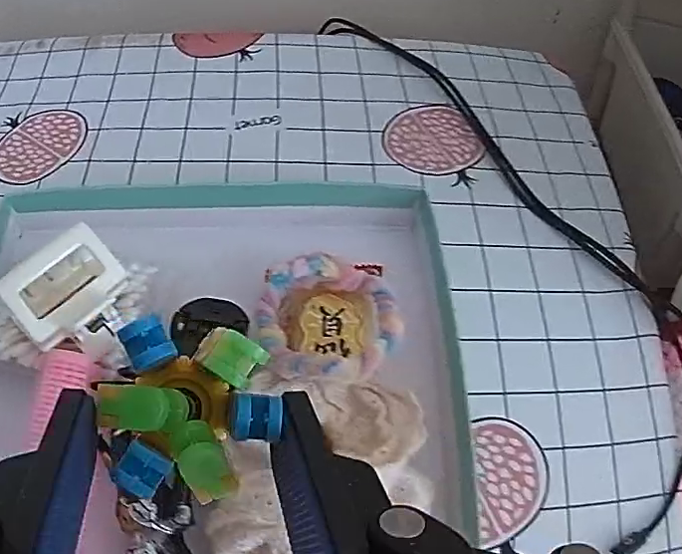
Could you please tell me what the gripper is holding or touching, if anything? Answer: A colourful plastic spinner-like toy
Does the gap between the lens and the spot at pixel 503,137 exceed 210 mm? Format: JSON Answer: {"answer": true}
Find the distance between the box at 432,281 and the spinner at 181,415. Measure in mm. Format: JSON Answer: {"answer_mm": 200}
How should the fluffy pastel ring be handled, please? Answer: Please grip it gently by its soft outer edge so that it isn't pulled out of shape.
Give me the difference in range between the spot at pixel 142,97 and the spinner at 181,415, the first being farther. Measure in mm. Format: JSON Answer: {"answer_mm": 263}
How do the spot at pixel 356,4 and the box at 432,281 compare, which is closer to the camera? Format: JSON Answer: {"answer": "box at 432,281"}
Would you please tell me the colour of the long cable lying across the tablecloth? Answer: The cable is black.
